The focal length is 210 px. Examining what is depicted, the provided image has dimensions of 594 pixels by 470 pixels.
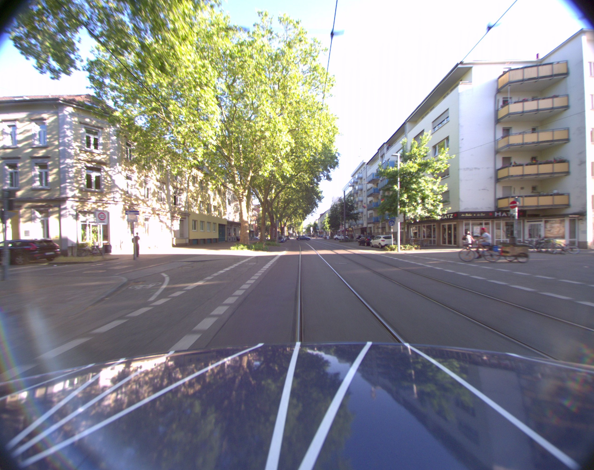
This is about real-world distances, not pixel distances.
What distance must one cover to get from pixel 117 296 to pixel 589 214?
30.6m

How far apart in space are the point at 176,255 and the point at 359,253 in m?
15.8

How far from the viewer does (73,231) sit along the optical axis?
17665 millimetres

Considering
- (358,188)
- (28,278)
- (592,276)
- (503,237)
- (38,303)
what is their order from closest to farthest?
1. (38,303)
2. (592,276)
3. (28,278)
4. (503,237)
5. (358,188)

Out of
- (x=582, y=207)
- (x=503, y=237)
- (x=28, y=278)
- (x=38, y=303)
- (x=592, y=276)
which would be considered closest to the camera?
(x=38, y=303)

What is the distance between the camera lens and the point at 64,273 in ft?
34.2

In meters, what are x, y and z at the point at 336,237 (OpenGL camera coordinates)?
(10.89, -0.75, -57.04)

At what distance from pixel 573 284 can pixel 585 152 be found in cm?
1940

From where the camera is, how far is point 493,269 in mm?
8945

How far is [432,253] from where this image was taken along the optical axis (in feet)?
54.7

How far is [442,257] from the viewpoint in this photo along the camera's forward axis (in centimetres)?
1423

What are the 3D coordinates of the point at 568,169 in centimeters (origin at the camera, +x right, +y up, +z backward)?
(2274, 546, -1745)

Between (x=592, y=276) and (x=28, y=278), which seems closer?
(x=592, y=276)

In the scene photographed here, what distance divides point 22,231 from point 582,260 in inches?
1562

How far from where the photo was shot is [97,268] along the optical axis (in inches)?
465

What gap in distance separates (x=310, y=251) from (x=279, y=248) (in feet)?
17.5

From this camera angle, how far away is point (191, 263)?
13645 millimetres

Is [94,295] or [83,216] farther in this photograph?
[83,216]

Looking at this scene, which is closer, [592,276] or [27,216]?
[592,276]

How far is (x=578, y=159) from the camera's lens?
16811 millimetres

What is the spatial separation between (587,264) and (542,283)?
6.61 metres

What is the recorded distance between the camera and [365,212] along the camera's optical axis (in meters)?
48.2

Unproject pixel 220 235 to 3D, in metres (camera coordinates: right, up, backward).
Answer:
(-16.23, -0.03, -45.05)
